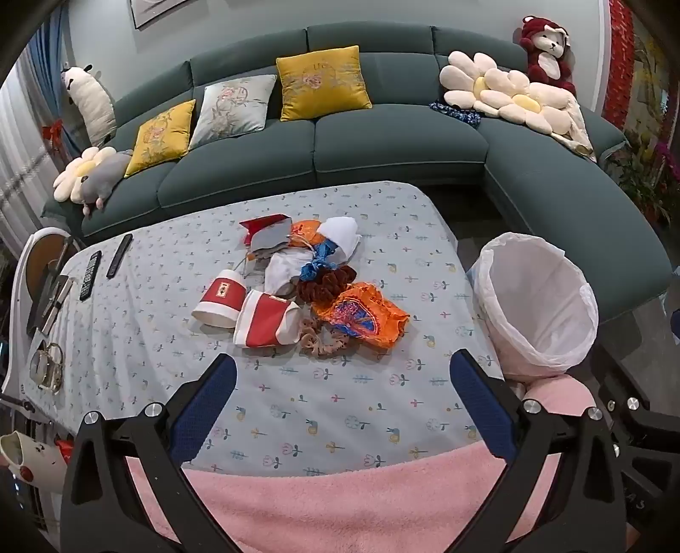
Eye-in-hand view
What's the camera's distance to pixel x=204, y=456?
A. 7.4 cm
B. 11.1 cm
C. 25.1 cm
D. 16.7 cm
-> C.
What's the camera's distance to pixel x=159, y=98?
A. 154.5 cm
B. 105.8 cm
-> B.
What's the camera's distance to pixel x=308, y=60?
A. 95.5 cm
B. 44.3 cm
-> A.
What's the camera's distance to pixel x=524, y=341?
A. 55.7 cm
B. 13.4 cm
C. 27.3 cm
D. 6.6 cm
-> C.
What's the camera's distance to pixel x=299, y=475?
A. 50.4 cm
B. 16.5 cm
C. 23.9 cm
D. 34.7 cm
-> C.
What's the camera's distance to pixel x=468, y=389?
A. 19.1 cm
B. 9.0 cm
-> B.
